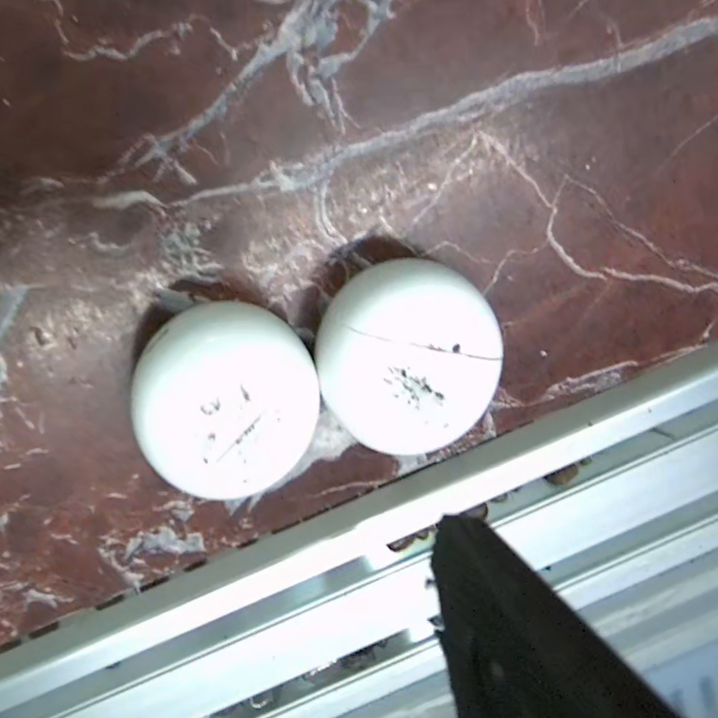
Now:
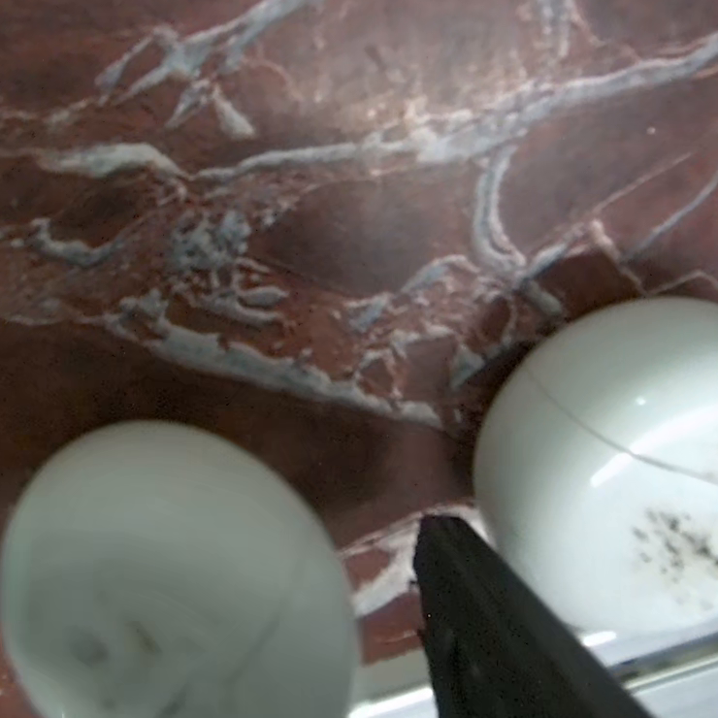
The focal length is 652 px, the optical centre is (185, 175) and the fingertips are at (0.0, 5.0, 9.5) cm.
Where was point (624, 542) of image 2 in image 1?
[381, 387]
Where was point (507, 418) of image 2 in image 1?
[323, 327]
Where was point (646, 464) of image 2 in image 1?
[375, 339]
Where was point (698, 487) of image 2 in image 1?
[409, 350]
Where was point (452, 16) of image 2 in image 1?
[285, 119]
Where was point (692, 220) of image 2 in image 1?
[432, 213]
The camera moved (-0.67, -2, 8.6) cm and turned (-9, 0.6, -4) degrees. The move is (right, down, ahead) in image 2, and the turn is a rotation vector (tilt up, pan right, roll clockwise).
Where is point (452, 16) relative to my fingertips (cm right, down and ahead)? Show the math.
Match in image 1: (285, 119)
Lens distortion: small
With the camera's turn undone = (285, 119) rotated by (9, -0.6, 4) degrees = (288, 21)
Disparity in x = 288 − 452 = -164 px
Pixels from centre = 288 − 185 = 103 px
Depth = (focal length × move right − pixels from centre × move ahead) / disparity = (652 × (-0.67) − 103 × 8.6) / (-164) = (-436.84 − 885.8) / (-164) = -1322.64 / (-164) = 8.1 cm
Right of the camera ≈ 3.3 cm
Down from the camera ≈ -1.8 cm
Offset = (right, down, depth) − fingertips = (3.3, -1.8, 8.1) − (0.0, 5.0, 9.5) = (3.3, -6.8, -1.4) cm
Would closing now pinch that exact spot? no
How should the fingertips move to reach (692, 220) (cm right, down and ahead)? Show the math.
Match in image 1: (432, 213)
Lens distortion: small
With the camera's turn undone = (432, 213) rotated by (9, -0.6, 4) degrees = (425, 127)
Disparity in x = 425 − 692 = -267 px
Pixels from centre = 425 − 185 = 240 px
Depth = (focal length × move right − pixels from centre × move ahead) / disparity = (652 × (-0.67) − 240 × 8.6) / (-267) = (-436.84 − 2064) / (-267) = -2500.84 / (-267) = 9.4 cm
Right of the camera = (x − centre x) × depth / focal length = (692 − 185) × 9.4 / 652 = 7.3 cm
Down from the camera = (y − centre y) × depth / focal length = (220 − 175) × 9.4 / 652 = 0.6 cm
Offset = (right, down, depth) − fingertips = (7.3, 0.6, 9.4) − (0.0, 5.0, 9.5) = (7.3, -4.4, -0.1) cm
Would closing now pinch that exact spot? no
